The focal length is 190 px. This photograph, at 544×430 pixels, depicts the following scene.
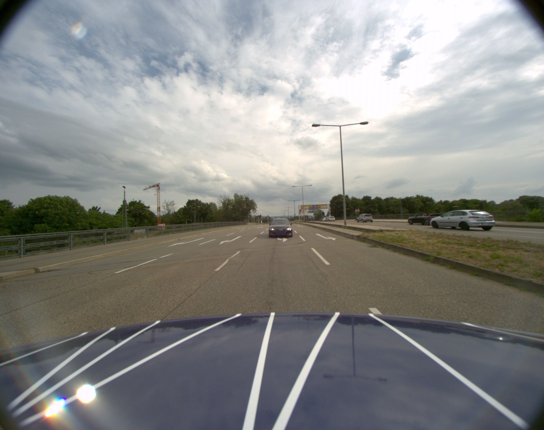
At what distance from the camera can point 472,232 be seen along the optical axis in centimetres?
1369

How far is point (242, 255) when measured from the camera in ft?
27.6

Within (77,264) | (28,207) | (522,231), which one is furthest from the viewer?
(28,207)

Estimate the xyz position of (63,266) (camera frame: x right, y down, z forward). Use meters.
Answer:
(-8.13, 1.92, 7.41)

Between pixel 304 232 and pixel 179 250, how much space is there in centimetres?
1269

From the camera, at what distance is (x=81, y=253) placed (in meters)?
10.2

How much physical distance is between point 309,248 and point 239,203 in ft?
174

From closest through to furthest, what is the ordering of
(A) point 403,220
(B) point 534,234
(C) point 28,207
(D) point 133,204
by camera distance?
(B) point 534,234, (A) point 403,220, (C) point 28,207, (D) point 133,204

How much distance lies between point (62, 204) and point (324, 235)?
74.9 m

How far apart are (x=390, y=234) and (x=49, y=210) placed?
79264 millimetres

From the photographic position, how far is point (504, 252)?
19.5ft

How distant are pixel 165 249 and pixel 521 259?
610 inches

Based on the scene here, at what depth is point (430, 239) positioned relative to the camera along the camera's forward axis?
29.5 feet

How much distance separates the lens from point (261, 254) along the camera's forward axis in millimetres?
8426

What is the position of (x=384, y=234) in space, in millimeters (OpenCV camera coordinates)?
(6851, 1067, 11760)

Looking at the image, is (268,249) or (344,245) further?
(344,245)

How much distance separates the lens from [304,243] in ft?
39.1

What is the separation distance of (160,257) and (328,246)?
334 inches

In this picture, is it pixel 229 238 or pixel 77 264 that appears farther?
pixel 229 238

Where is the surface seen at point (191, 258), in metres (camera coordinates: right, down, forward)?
(-3.61, 1.81, 8.47)

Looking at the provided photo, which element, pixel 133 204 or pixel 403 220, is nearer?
pixel 403 220

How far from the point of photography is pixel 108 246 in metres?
12.9

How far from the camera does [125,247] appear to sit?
12.3 metres
